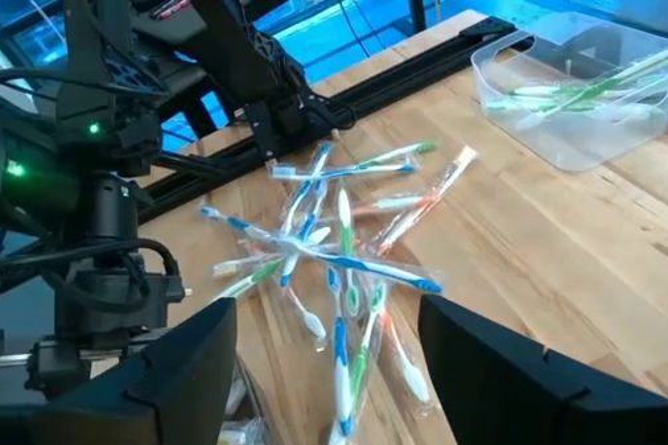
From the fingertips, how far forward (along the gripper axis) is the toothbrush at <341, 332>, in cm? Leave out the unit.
25.9
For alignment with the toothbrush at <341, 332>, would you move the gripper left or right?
right
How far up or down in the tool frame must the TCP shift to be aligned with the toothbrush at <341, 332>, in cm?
down by 17.6
